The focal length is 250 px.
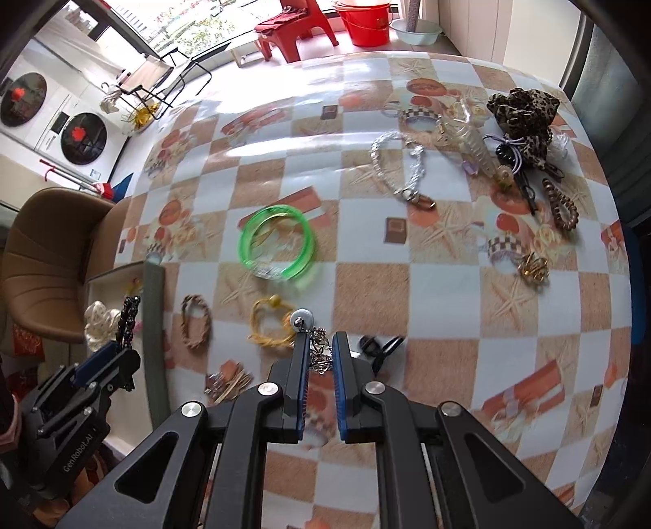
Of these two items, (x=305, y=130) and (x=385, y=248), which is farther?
(x=305, y=130)

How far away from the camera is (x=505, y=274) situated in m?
0.175

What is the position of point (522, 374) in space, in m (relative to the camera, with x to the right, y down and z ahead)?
(0.178, 0.085, 0.153)

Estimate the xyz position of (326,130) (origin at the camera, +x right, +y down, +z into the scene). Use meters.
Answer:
(0.008, -0.170, 0.252)

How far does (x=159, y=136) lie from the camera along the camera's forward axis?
36.2cm

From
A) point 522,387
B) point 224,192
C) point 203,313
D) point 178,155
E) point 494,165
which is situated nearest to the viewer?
point 522,387

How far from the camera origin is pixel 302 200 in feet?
0.795

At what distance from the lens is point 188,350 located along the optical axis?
0.246m

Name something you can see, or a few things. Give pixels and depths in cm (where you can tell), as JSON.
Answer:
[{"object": "gold charm", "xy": [532, 266], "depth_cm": 16.6}, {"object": "green bangle", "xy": [279, 242]}, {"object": "braided bracelet", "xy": [194, 322]}, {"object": "silver pearl earring", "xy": [310, 337], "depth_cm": 12.3}, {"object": "leopard scrunchie", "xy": [523, 112]}, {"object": "crystal chain", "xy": [400, 171]}]

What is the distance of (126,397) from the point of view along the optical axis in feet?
0.850

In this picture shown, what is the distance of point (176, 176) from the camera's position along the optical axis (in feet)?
1.028

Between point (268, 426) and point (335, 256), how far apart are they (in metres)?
0.174

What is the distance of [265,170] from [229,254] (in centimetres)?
10.4

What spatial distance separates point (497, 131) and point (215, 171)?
35.2cm

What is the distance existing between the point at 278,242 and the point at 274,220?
0.083 feet

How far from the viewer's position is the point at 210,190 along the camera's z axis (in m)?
0.283

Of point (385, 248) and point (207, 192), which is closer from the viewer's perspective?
point (385, 248)

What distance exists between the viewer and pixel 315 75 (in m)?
0.270
